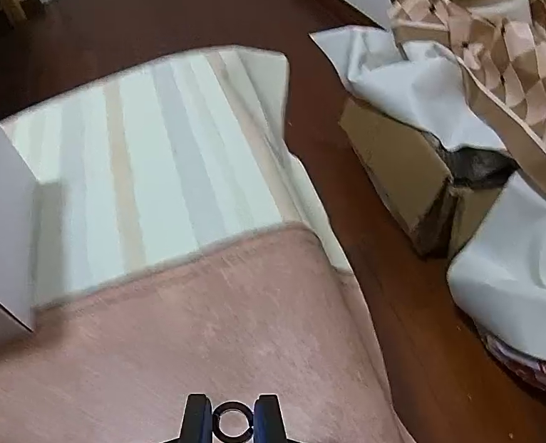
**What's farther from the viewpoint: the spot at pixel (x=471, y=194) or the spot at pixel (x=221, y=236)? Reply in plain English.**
Given the spot at pixel (x=471, y=194) and the spot at pixel (x=221, y=236), the farther one from the lens is the spot at pixel (x=471, y=194).

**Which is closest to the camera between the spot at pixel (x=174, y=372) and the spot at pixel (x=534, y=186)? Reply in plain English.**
Depth-wise, of the spot at pixel (x=174, y=372) and the spot at pixel (x=534, y=186), the nearer is the spot at pixel (x=174, y=372).

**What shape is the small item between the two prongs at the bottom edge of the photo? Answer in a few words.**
A round ring

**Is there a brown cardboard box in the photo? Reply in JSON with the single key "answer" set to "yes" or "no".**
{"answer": "yes"}

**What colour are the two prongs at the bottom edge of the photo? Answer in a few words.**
Black

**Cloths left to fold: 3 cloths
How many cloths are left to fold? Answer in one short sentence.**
There are 3 cloths left to fold.

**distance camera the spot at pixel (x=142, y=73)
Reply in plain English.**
The z-distance from the camera to the spot at pixel (x=142, y=73) is 13.2 inches.

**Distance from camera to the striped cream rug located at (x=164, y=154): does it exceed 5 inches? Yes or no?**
yes

